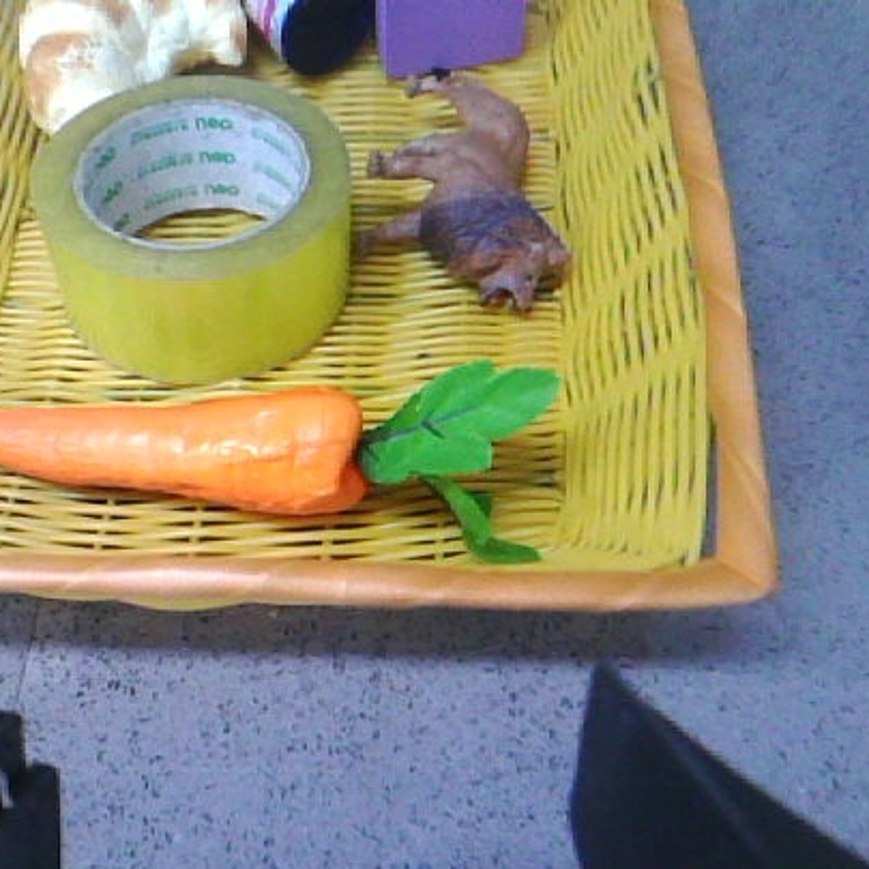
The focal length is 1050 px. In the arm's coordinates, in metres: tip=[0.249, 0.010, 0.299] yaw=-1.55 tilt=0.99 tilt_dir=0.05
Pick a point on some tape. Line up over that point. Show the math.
Tape: pixel (168, 310)
Spot straight below the gripper: below the image
Gap right in the image ≈ -0.048 m
Gap up in the image ≈ 0.207 m
Image right, in the arm's axes = (cos(yaw), sin(yaw)) = (cos(-1.55), sin(-1.55)) = (0.021, -1.000)
Image up, in the arm's axes = (-sin(yaw), cos(yaw)) = (1.000, 0.021)
Move = gap right * image right + gap up * image up = -0.048 * (0.021, -1.000) + 0.207 * (1.000, 0.021) = (0.206, 0.052) m
Goal = tip + move = (0.249, 0.010) + (0.206, 0.052) = (0.455, 0.062) m
Distance to move = sqrt(0.206^2 + 0.052^2) = 0.212 m
Lined up to begin with (within 0.02 m)? 0.212 >= 0.02, so no
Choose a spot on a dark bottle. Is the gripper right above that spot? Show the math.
Dark bottle: pixel (316, 37)
Spot straight below the gripper: below the image
Gap right in the image ≈ 0.004 m
Gap up in the image ≈ 0.376 m
Image right, in the arm's axes = (cos(yaw), sin(yaw)) = (cos(-1.55), sin(-1.55)) = (0.021, -1.000)
Image up, in the arm's axes = (-sin(yaw), cos(yaw)) = (1.000, 0.021)
Move = gap right * image right + gap up * image up = 0.004 * (0.021, -1.000) + 0.376 * (1.000, 0.021) = (0.376, 0.004) m
Goal = tip + move = (0.249, 0.010) + (0.376, 0.004) = (0.625, 0.014) m
Distance to move = sqrt(0.376^2 + 0.004^2) = 0.376 m
Lined up (within 0.02 m)? 0.376 >= 0.02, so no
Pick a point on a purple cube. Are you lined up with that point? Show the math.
Purple cube: pixel (473, 37)
Spot straight below the gripper: below the image
Gap right in the image ≈ 0.070 m
Gap up in the image ≈ 0.374 m
Image right, in the arm's axes = (cos(yaw), sin(yaw)) = (cos(-1.55), sin(-1.55)) = (0.021, -1.000)
Image up, in the arm's axes = (-sin(yaw), cos(yaw)) = (1.000, 0.021)
Move = gap right * image right + gap up * image up = 0.070 * (0.021, -1.000) + 0.374 * (1.000, 0.021) = (0.375, -0.062) m
Goal = tip + move = (0.249, 0.010) + (0.375, -0.062) = (0.624, -0.052) m
Distance to move = sqrt(0.375^2 + (-0.062)^2) = 0.380 m
Lined up (within 0.02 m)? 0.380 >= 0.02, so no
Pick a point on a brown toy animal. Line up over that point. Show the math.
Brown toy animal: pixel (477, 224)
Spot straight below the gripper: below the image
Gap right in the image ≈ 0.058 m
Gap up in the image ≈ 0.254 m
Image right, in the arm's axes = (cos(yaw), sin(yaw)) = (cos(-1.55), sin(-1.55)) = (0.021, -1.000)
Image up, in the arm's axes = (-sin(yaw), cos(yaw)) = (1.000, 0.021)
Move = gap right * image right + gap up * image up = 0.058 * (0.021, -1.000) + 0.254 * (1.000, 0.021) = (0.255, -0.053) m
Goal = tip + move = (0.249, 0.010) + (0.255, -0.053) = (0.504, -0.043) m
Distance to move = sqrt(0.255^2 + (-0.053)^2) = 0.260 m
Lined up to begin with (within 0.02 m)? 0.260 >= 0.02, so no
